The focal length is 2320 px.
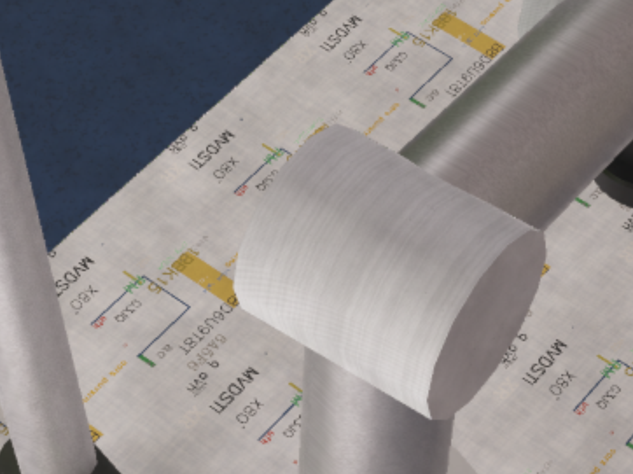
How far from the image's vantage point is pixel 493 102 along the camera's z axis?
3.789ft

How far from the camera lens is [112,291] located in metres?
1.76

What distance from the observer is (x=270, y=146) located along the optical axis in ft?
6.08

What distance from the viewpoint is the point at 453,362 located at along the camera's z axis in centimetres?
108.3

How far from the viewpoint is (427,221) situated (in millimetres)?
1075

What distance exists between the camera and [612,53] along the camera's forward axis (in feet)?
3.92

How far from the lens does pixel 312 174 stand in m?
1.09

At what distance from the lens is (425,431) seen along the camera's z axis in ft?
3.82

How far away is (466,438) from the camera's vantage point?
1681 millimetres
